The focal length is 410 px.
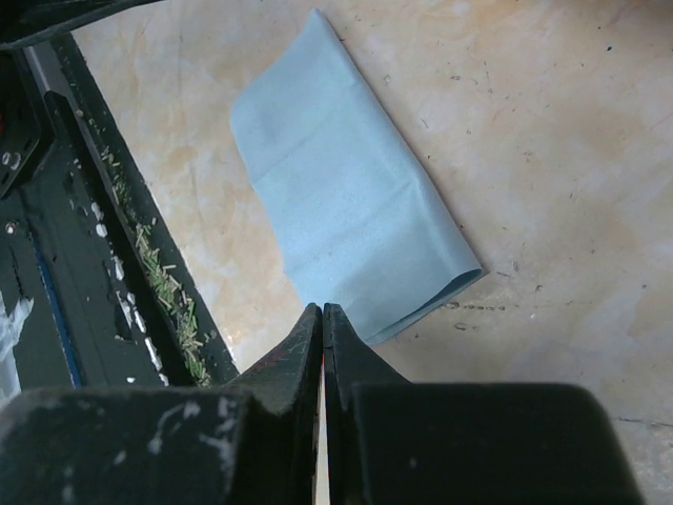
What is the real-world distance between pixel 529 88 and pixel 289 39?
116mm

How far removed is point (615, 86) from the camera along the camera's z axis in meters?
0.13

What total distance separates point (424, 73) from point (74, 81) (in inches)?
11.35

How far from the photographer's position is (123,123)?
259 millimetres

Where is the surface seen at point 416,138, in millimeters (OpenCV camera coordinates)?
(31, -45, 159)

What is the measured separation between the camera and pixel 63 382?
24.5 cm

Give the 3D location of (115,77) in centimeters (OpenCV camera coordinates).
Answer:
(-14.8, -11.9, 27.2)

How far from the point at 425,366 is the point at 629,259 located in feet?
0.23

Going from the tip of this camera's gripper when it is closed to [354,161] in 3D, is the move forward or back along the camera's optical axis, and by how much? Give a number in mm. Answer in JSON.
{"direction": "forward", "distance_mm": 18}

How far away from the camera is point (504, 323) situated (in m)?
0.14

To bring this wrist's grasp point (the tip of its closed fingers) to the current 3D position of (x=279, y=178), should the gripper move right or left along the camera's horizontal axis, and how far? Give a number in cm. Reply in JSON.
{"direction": "left", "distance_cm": 2.2}

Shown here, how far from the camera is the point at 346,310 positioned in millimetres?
163

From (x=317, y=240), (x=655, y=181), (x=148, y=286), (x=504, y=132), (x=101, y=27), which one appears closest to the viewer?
(x=655, y=181)

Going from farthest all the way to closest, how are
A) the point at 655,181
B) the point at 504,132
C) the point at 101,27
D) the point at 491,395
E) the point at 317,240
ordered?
the point at 101,27
the point at 317,240
the point at 504,132
the point at 655,181
the point at 491,395

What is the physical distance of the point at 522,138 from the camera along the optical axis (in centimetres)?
13.9

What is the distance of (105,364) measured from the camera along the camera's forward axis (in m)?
0.23

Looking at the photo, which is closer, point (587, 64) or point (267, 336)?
point (587, 64)

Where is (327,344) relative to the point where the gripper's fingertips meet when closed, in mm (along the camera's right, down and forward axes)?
(1, 3, -42)

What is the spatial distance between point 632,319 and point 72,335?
0.28 metres

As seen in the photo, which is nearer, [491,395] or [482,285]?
[491,395]

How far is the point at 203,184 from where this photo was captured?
21.5 cm

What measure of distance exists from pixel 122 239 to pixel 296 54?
157 mm

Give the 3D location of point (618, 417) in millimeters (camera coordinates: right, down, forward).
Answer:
(81, 46, 116)

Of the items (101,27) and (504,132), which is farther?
(101,27)

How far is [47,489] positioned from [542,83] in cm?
16.0

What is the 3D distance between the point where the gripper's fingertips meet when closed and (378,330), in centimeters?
2.2

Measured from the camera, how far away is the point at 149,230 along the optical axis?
0.26m
